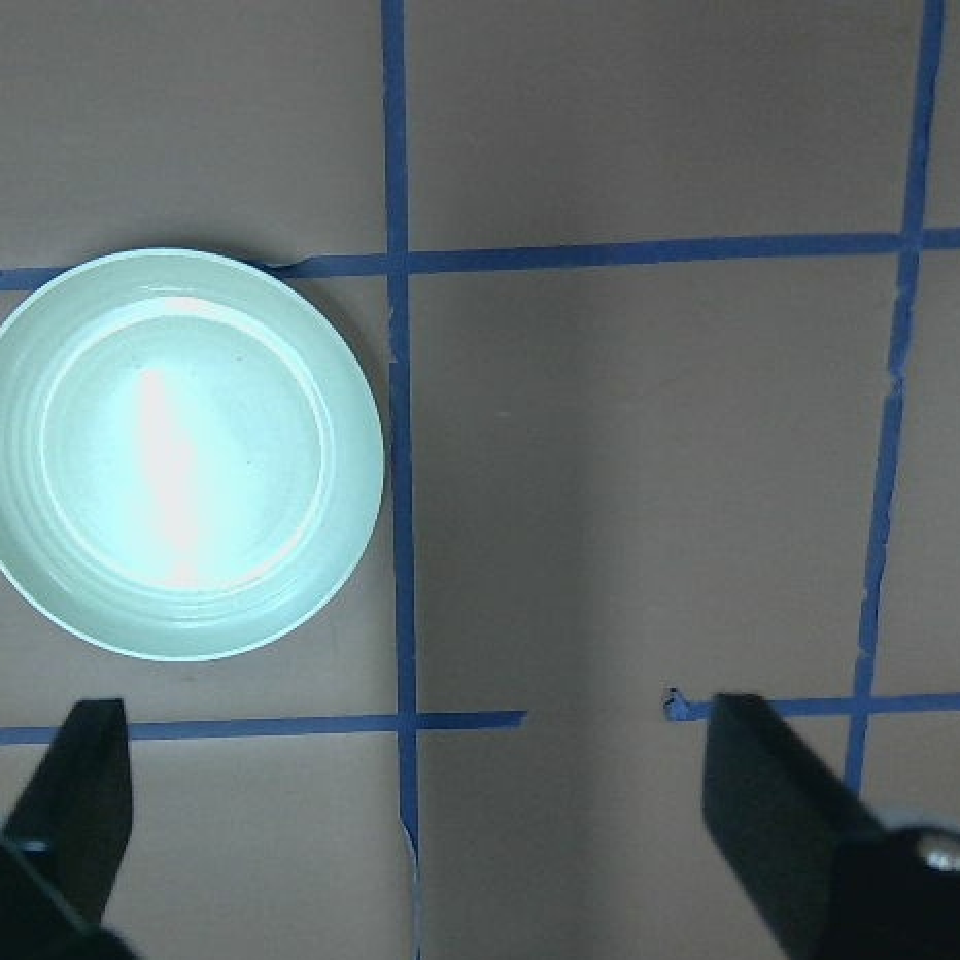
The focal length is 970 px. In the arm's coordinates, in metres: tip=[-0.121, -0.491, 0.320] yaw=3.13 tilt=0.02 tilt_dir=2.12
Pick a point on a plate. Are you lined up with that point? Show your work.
Plate: pixel (172, 443)
Where the gripper would land: (378, 432)
Gap right in the picture ≈ -0.100 m
Gap up in the picture ≈ -0.006 m
Picture right, in the arm's axes = (cos(yaw), sin(yaw)) = (cos(3.13), sin(3.13)) = (-1.000, 0.012)
Picture up, in the arm's axes = (-sin(yaw), cos(yaw)) = (-0.012, -1.000)
Move = gap right × picture right + gap up × picture up = -0.100 × (-1.000, 0.012) + (-0.006) × (-0.012, -1.000) = (0.100, 0.005) m
Target = tip + move = (-0.121, -0.491) + (0.100, 0.005) = (-0.021, -0.486) m
Length of the move = √(0.100² + 0.005²) = 0.100 m
Lined up (within 0.02 m)? 0.100 ≥ 0.02, so no
